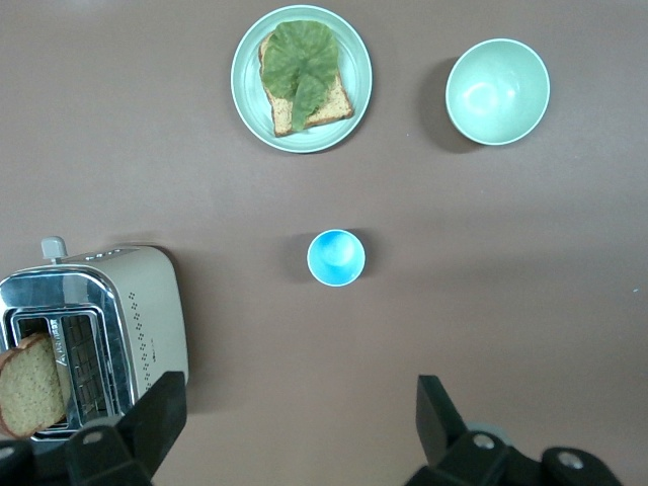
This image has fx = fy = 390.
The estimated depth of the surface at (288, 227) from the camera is 24 inches.
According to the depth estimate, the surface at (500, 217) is 23 inches from the camera.
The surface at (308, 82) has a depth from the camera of 21 inches.
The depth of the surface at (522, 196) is 23 inches.
